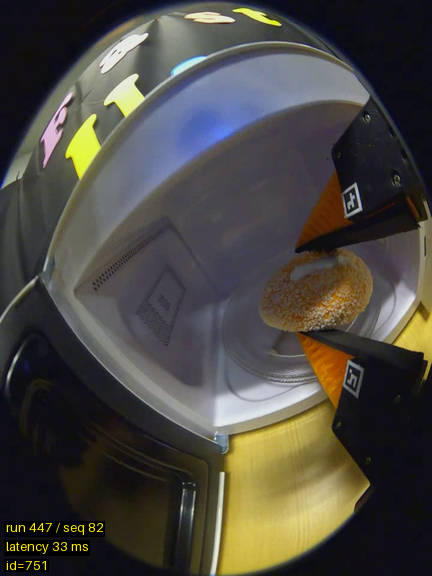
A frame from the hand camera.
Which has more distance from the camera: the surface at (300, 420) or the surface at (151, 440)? The surface at (300, 420)
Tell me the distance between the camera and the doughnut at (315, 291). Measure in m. 0.105 meters
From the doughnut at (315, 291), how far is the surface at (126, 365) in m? 0.148 meters
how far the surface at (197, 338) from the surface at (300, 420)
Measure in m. 0.154 meters
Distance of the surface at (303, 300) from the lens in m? 0.109 meters
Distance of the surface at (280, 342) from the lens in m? 0.181 meters
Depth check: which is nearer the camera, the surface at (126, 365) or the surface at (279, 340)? The surface at (126, 365)
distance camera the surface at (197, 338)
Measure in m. 0.211 meters
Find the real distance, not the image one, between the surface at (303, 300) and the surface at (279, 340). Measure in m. 0.089 meters
